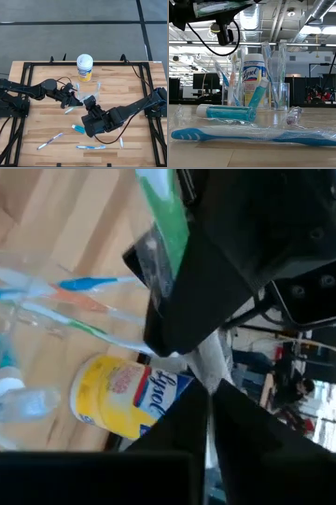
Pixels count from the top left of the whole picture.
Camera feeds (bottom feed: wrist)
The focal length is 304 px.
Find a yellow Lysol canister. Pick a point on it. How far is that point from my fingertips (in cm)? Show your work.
Where the fingertips would meet: at (209, 390), depth ≈ 10.9 cm
Yellow Lysol canister: at (126, 396), depth ≈ 38.9 cm
Ahead = object depth - fingertip depth = 38.9 - 10.9 = 28.0 cm
Right of the fingertips ≈ -8.0 cm
Down from the fingertips ≈ 5.6 cm
Total distance = √(ahead² + right² + down²) = √(28.0² + (-8.0)² + 5.6²) = 29.7 cm
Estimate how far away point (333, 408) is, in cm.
378.4
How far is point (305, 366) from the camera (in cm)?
351.3
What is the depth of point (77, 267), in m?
0.394
